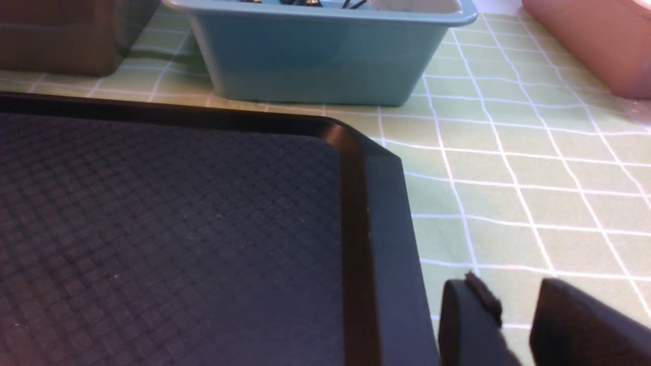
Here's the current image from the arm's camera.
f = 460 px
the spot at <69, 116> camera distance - 13.3 inches
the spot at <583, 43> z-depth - 18.7 inches
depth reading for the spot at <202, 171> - 12.1 inches
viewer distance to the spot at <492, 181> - 13.0 inches
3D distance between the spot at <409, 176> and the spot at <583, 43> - 11.3 inches
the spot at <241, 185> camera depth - 11.8 inches
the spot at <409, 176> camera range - 12.9 inches
